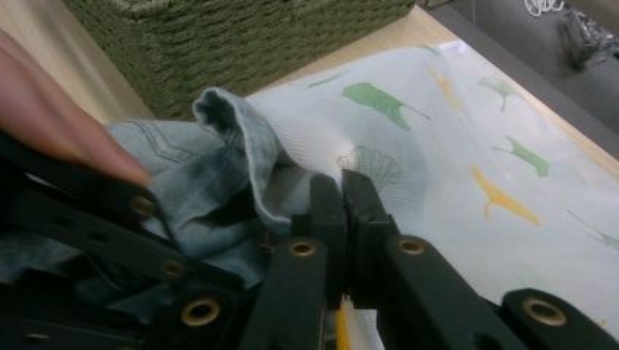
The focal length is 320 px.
- What is the depth value of the surface at (x=552, y=120) in cm? A rough figure will do. Reply in plain English.
- The camera is 39 cm from the surface at (x=552, y=120).
- What's the distance between the surface at (x=552, y=120) and the surface at (x=431, y=35) in cm? A rough figure will do. Reply in plain English.
- The distance is about 19 cm.
- Identify whichever of the surface at (x=181, y=117) and the surface at (x=342, y=32) lies farther from the camera. Reply in plain English.
- That's the surface at (x=342, y=32).
- Is the surface at (x=364, y=247) at a shallower depth than the surface at (x=270, y=26)?
- Yep
- What is the depth value of the surface at (x=431, y=35) in cm? A rough figure will do. Reply in plain English.
- It's roughly 43 cm from the lens.
- distance the surface at (x=342, y=32) and the surface at (x=181, y=117)
Measure in cm. A rough figure will do. Reply in plain English.
- Around 21 cm.
- Would you say the surface at (x=318, y=63) sits under 25 cm away from the camera?
- Nope
- How distant is the surface at (x=364, y=247) from the surface at (x=270, y=26) in cm? A rough figure will do. Reply in plain English.
- Around 27 cm.
